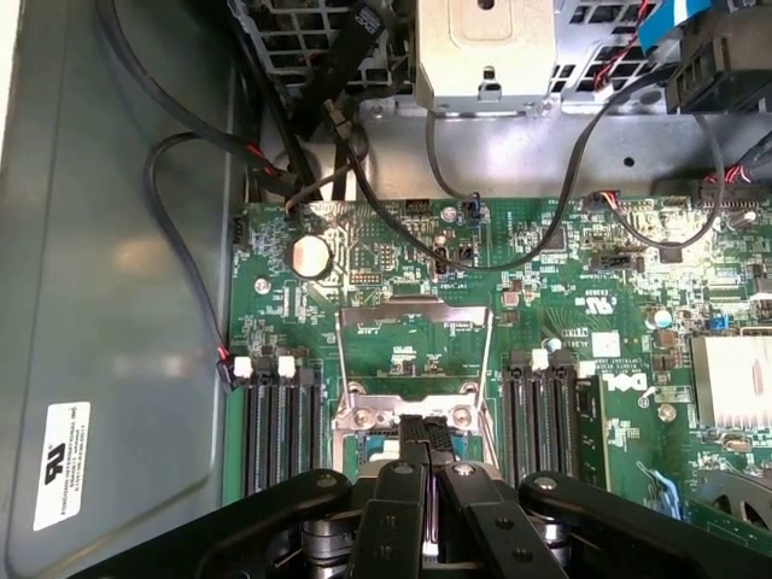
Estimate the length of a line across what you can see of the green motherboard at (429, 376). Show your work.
Physical size ≈ 20.8 cm
Opposite edges: (261, 376), (714, 376)
Apparent size = 714 − 261 = 453 px
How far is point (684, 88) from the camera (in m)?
0.190
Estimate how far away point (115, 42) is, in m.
0.134
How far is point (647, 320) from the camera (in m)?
0.229
